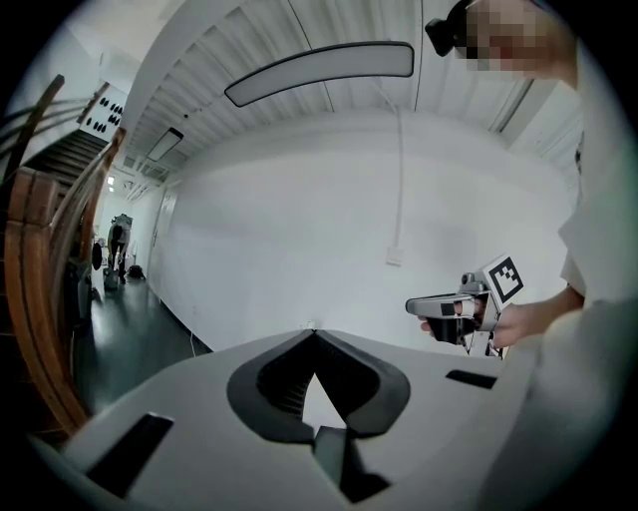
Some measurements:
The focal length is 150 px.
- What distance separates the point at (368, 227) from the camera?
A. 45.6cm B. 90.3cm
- B
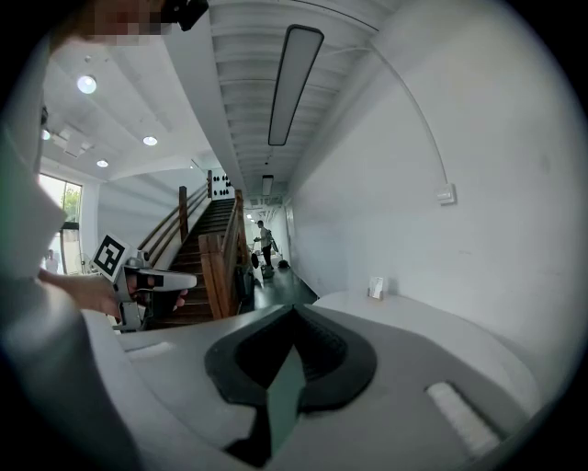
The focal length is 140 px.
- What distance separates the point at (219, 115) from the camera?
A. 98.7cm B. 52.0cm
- A
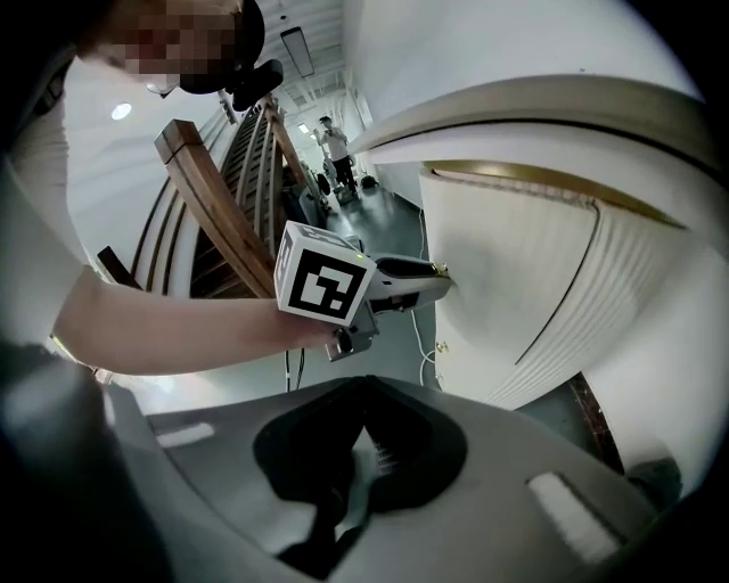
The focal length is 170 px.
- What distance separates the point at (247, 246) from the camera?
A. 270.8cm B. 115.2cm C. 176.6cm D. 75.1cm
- D
